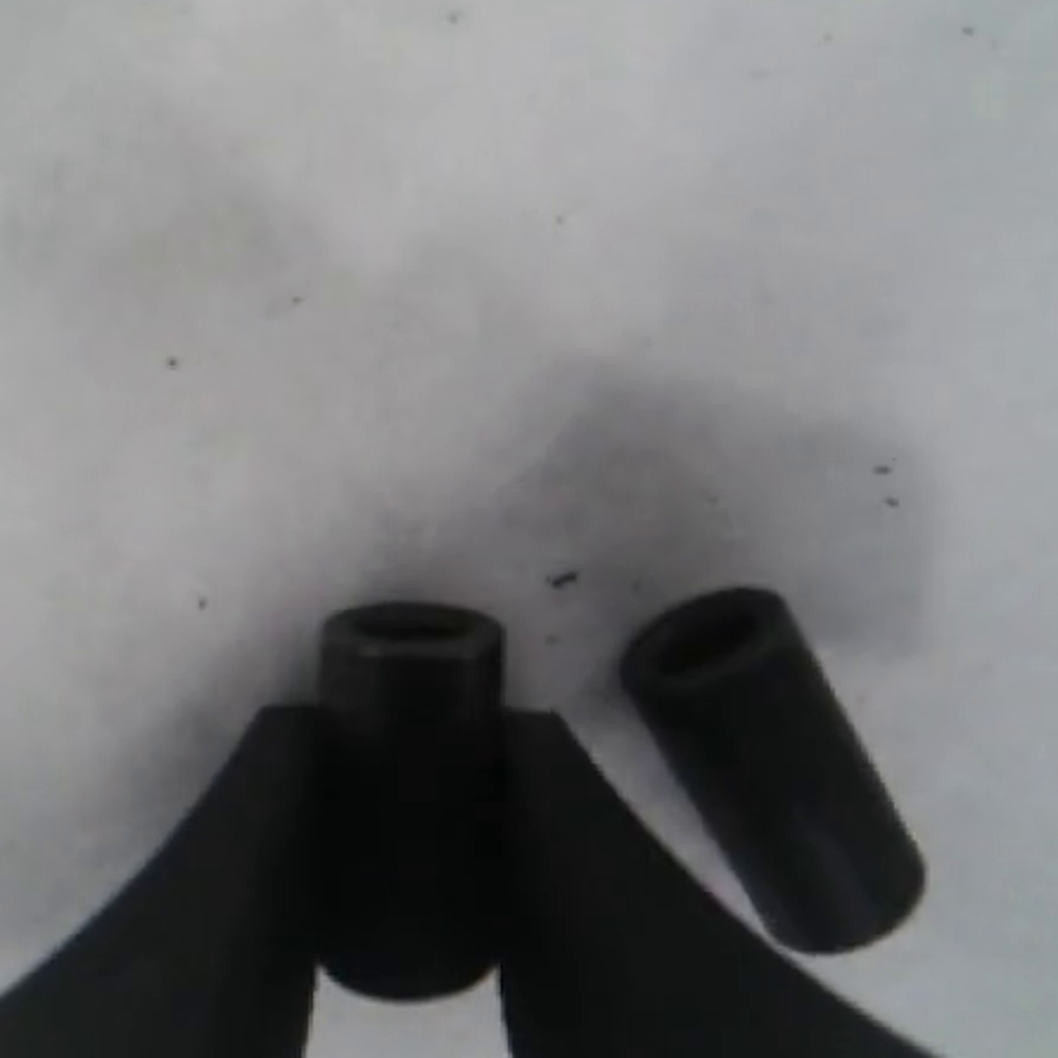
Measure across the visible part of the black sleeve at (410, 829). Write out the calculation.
Physical span ~ 3.5 cm
Edge pixels: (410, 606), (410, 1002)
Span in the image = 1002 - 606 = 396 px
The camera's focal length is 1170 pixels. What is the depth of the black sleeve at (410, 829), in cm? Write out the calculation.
Depth = focal length * physical span / span in the image = 1170 * 3.5 / 396 = 10.3 cm
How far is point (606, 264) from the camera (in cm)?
11.2
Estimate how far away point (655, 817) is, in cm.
12.6
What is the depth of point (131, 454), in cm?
10.8
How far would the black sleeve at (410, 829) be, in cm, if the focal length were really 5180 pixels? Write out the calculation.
Depth = focal length * physical span / span in the image = 5180 * 3.5 / 396 = 45.8 cm
